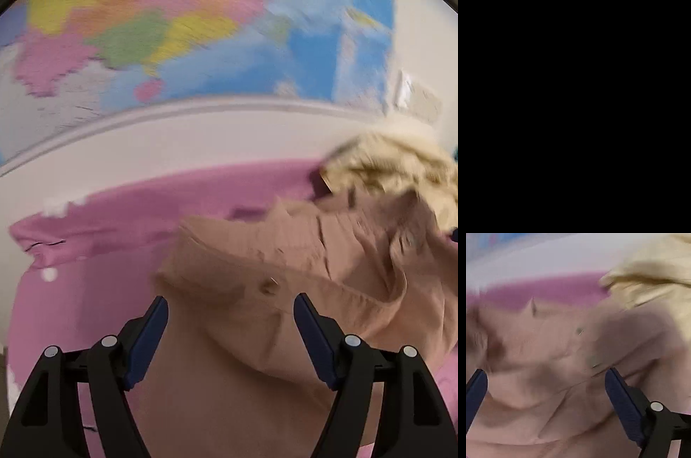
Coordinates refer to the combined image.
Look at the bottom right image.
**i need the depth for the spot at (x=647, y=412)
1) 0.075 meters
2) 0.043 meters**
1)

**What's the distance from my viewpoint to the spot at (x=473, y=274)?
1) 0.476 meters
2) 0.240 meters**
1)

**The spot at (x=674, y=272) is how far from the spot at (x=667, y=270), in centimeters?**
1.1 centimeters.

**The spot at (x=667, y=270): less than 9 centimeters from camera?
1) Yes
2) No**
2)

